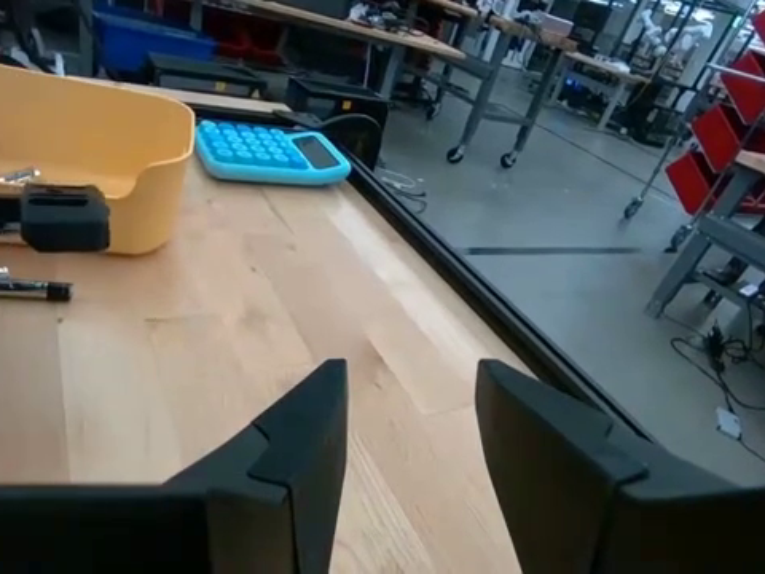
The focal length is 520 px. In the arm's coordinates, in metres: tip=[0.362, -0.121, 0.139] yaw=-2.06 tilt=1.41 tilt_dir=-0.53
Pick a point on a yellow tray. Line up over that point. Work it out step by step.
Yellow tray: pixel (99, 134)
Spot straight below the gripper: below the picture
Error right in the picture ≈ -0.222 m
Error up in the picture ≈ 0.361 m
Picture right, in the arm's axes = (cos(yaw), sin(yaw)) = (cos(-2.06), sin(-2.06)) = (-0.470, -0.883)
Picture up, in the arm's axes = (-sin(yaw), cos(yaw)) = (0.883, -0.470)
Move = error right × picture right + error up × picture up = -0.222 × (-0.470, -0.883) + 0.361 × (0.883, -0.470) = (0.423, 0.026) m
Goal = tip + move = (0.362, -0.121) + (0.423, 0.026) = (0.785, -0.095) m
Distance to move = √(0.423² + 0.026²) = 0.424 m
Lined up before moving (within 0.02 m)? 0.424 ≥ 0.02, so no
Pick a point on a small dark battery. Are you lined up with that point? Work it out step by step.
Small dark battery: pixel (3, 287)
Spot straight below the gripper: below the picture
Error right in the picture ≈ -0.199 m
Error up in the picture ≈ 0.177 m
Picture right, in the arm's axes = (cos(yaw), sin(yaw)) = (cos(-2.06), sin(-2.06)) = (-0.470, -0.883)
Picture up, in the arm's axes = (-sin(yaw), cos(yaw)) = (0.883, -0.470)
Move = error right × picture right + error up × picture up = -0.199 × (-0.470, -0.883) + 0.177 × (0.883, -0.470) = (0.250, 0.093) m
Goal = tip + move = (0.362, -0.121) + (0.250, 0.093) = (0.612, -0.028) m
Distance to move = √(0.250² + 0.093²) = 0.267 m
Lined up (within 0.02 m)? 0.267 ≥ 0.02, so no
